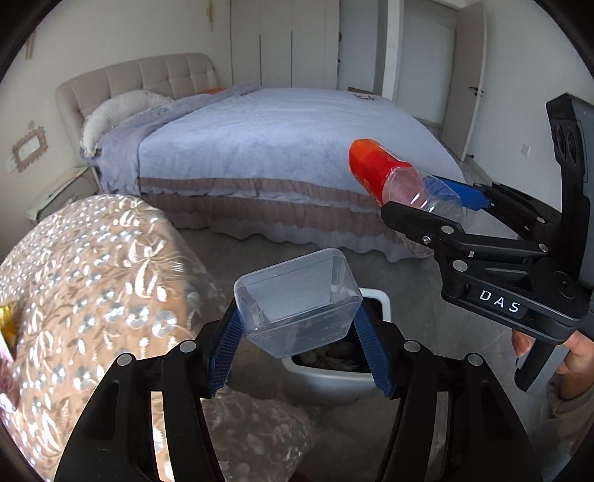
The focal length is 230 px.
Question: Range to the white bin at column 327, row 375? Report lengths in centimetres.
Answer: about 35.3 cm

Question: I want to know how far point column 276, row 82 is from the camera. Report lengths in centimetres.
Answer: about 256.6 cm

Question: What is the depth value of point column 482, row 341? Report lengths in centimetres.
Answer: about 63.1 cm

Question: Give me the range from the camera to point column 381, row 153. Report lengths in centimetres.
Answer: about 16.0 cm

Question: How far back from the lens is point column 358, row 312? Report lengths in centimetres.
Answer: about 10.6 cm

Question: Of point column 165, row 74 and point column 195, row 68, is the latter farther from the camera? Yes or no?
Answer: yes

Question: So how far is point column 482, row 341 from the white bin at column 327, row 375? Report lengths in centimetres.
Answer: about 75.4 cm

